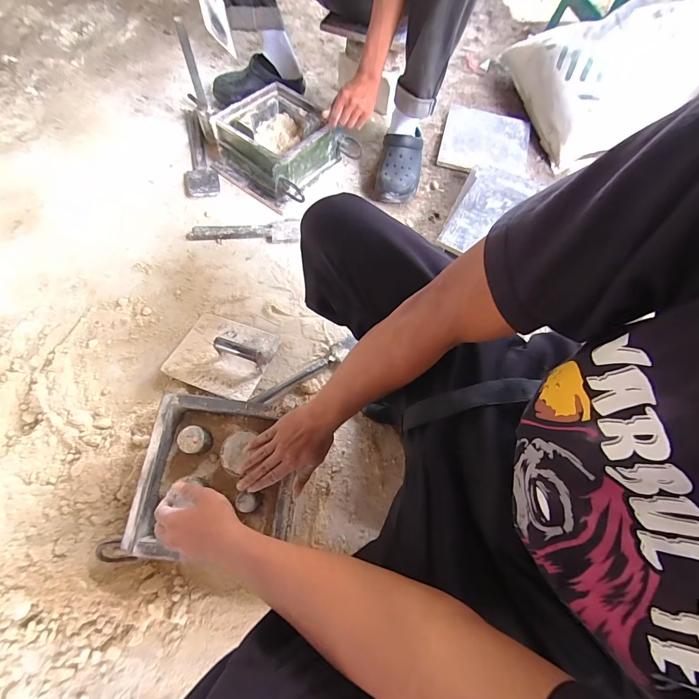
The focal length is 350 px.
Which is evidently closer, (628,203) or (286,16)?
(628,203)

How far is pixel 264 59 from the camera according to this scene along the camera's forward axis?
36.98 inches

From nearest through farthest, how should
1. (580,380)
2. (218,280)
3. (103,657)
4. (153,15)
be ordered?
(580,380) → (103,657) → (218,280) → (153,15)

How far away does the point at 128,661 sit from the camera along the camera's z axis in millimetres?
553

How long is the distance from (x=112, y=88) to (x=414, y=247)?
1155mm

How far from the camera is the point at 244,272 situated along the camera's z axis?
2.732 ft

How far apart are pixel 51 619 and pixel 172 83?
1302mm

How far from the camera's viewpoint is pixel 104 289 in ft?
2.625

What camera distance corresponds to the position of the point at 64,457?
629 mm

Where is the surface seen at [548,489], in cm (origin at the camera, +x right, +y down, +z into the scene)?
(14.7, 10.3, 25.8)

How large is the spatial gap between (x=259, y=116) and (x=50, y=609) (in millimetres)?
1064

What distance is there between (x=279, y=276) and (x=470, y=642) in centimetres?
75.9

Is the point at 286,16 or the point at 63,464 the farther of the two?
the point at 286,16

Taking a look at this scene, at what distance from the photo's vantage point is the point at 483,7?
1.364 metres

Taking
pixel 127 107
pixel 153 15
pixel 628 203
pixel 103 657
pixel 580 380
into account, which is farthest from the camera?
pixel 153 15

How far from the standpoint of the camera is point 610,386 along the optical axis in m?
0.218

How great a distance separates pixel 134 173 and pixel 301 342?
25.36 inches

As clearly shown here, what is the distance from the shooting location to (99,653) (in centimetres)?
55.3

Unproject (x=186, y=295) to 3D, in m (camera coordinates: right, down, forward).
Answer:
(-0.376, -0.125, 0.805)

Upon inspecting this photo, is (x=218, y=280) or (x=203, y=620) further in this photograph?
(x=218, y=280)

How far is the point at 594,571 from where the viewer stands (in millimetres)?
233

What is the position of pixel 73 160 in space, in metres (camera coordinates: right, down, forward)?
(-0.723, -0.494, 0.916)

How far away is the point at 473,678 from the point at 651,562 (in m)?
0.126
